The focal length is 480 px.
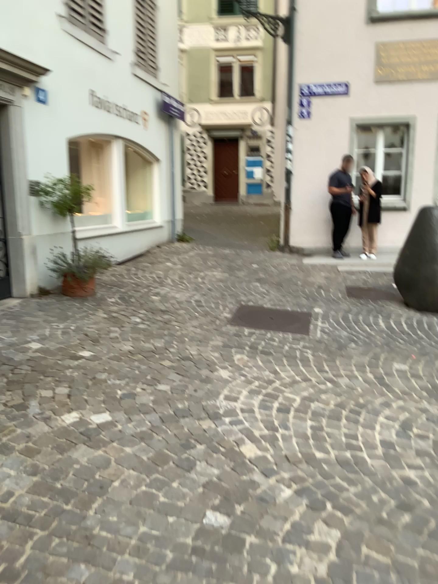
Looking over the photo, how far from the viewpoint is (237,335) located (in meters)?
4.56

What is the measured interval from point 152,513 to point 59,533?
38 cm

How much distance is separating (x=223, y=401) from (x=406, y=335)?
8.45ft

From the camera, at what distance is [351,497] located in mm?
2320

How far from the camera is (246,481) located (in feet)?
7.67

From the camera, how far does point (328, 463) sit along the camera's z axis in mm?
2584

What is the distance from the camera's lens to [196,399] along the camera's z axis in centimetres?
315

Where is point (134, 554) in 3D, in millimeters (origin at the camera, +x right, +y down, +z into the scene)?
(-325, 1005, 1834)

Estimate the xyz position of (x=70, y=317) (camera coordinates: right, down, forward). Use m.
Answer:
(-1.46, 0.26, 4.72)

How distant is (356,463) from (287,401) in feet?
2.34

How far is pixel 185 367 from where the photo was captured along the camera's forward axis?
12.1 feet

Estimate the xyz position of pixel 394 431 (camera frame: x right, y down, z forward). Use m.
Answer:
(1.10, 0.88, 3.02)

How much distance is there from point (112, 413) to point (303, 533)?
1320mm

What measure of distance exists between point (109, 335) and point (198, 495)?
7.55 feet

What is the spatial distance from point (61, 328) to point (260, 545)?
2958mm

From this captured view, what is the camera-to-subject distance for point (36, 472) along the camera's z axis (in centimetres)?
225

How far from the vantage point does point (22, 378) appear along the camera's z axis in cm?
321

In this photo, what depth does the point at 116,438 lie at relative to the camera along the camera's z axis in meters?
2.59
